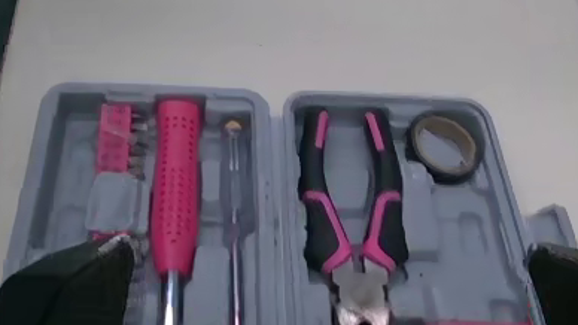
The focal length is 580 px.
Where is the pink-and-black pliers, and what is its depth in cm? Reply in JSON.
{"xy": [359, 279], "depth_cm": 26.6}
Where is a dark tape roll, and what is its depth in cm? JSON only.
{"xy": [435, 122], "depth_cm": 32.4}
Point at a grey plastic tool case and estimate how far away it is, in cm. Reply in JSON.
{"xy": [469, 237], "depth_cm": 29.7}
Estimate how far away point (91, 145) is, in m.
0.302
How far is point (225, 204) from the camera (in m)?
0.285
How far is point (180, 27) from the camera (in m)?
0.364
